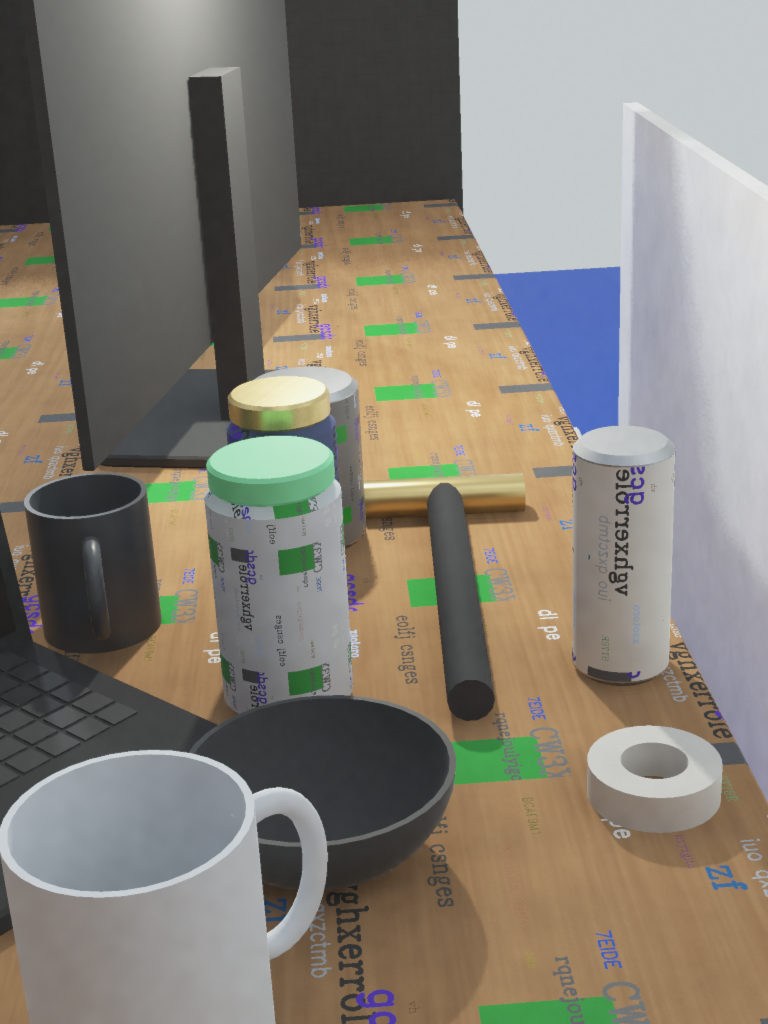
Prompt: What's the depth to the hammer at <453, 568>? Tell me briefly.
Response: 90.9 centimetres from the camera.

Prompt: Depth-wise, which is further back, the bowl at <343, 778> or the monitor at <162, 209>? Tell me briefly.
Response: The monitor, by depth.

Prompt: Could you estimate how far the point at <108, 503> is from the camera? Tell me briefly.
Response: About 92.0 centimetres from the camera.

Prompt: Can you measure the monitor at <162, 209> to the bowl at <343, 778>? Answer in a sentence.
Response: I'd say 50.5 centimetres.

